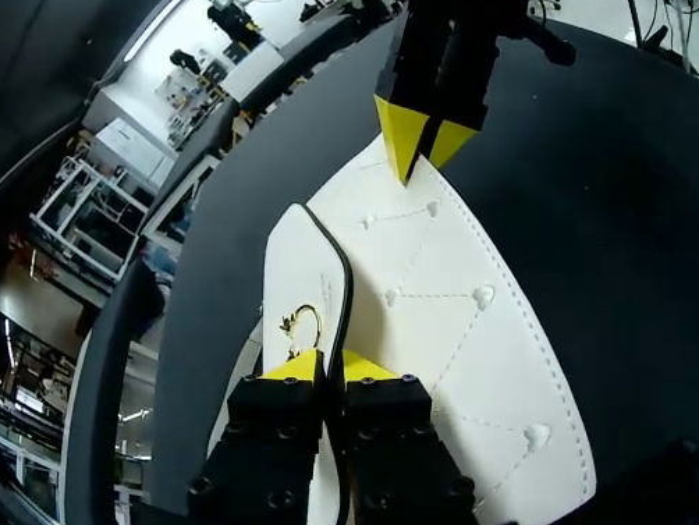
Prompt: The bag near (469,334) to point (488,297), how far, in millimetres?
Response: 13 millimetres.

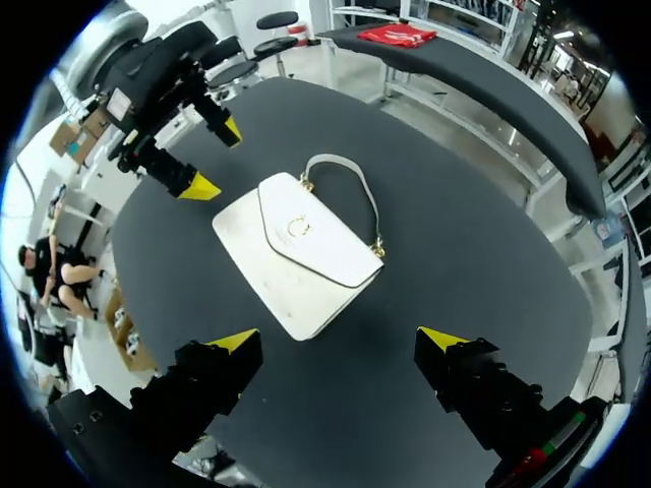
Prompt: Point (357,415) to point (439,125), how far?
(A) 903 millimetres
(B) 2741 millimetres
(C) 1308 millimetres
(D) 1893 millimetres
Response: D

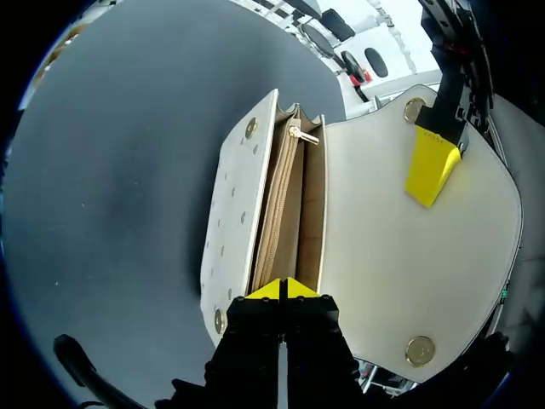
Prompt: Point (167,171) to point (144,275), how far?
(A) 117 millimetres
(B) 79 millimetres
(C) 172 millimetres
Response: A

